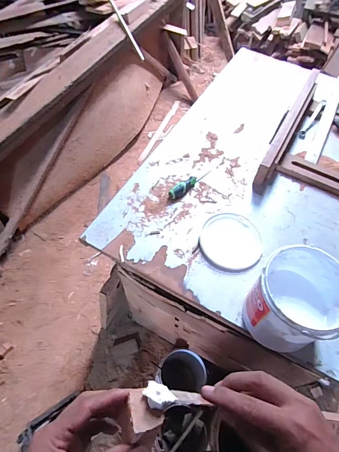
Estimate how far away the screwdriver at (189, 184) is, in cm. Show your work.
Opposite edges: (174, 201), (209, 171)
Actual size across the view ≈ 15.0 cm
Size in the image = √((209 − 174)² + (201 − 171)²) = 46 px
Focal length ≈ 300 px
Distance = focal length × actual size ÷ size in the image = 300 × 15.0 ÷ 46 = 97.8 cm
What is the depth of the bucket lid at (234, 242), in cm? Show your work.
Opposite edges: (198, 242), (262, 242)
Actual size across the view ≈ 18.2 cm
Size in the image = 262 − 198 = 64 px
Distance = focal length × actual size ÷ size in the image = 300 × 18.2 ÷ 64 = 85.3 cm
